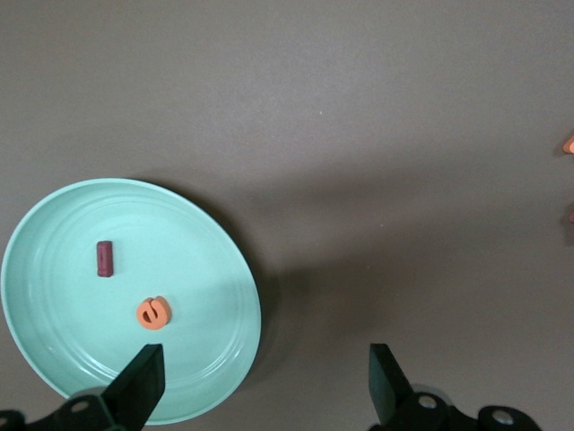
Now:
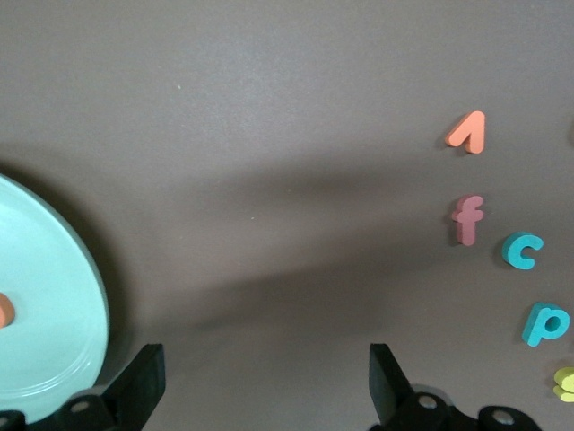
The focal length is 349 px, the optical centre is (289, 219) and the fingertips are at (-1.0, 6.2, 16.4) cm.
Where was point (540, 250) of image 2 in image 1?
out of view
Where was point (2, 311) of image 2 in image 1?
[162, 312]
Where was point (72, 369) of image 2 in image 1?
[219, 361]
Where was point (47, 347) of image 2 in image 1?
[197, 342]
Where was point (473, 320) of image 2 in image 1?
out of view
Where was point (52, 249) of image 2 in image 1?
[205, 257]
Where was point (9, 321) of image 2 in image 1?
[166, 321]
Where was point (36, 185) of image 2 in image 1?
[192, 200]
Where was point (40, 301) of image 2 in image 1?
[192, 302]
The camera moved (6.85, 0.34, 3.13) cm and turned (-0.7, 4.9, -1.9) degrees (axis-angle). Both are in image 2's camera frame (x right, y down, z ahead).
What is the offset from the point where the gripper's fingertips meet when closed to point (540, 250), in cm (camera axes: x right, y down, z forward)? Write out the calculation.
Same point in image 1: out of view, so can't triangulate
Depth by eye ≈ 23.5 cm
Right of the camera ≈ 17.1 cm
Down from the camera ≈ 2.1 cm
Offset = (right, down, depth) - fingertips = (17.1, 2.1, 23.5) - (-1.0, 6.2, 16.4) = (18.1, -4.1, 7.1) cm
Would closing now pinch that exact spot? no
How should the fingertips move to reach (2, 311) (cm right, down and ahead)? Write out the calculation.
Same point in image 1: (162, 312)
Lens distortion: small
With the camera's turn undone = (162, 312) rotated by (0.7, -4.9, 1.9) degrees = (124, 306)
Disparity in x = 124 - 2 = 122 px
Pixels from centre = 124 - 289 = -165 px
Depth = (focal length · move right - pixels from centre · move ahead) / disparity = (349 · 6.85 - (-165) · 3.13) / 122 = (2390.65 - (-516.45)) / 122 = 2907.1 / 122 = 23.8 cm
Right of the camera ≈ -19.8 cm
Down from the camera ≈ 6.3 cm
Offset = (right, down, depth) - fingertips = (-19.8, 6.3, 23.8) - (-1.0, 6.2, 16.4) = (-18.8, 0.1, 7.4) cm
Would closing now pinch that exact spot? no
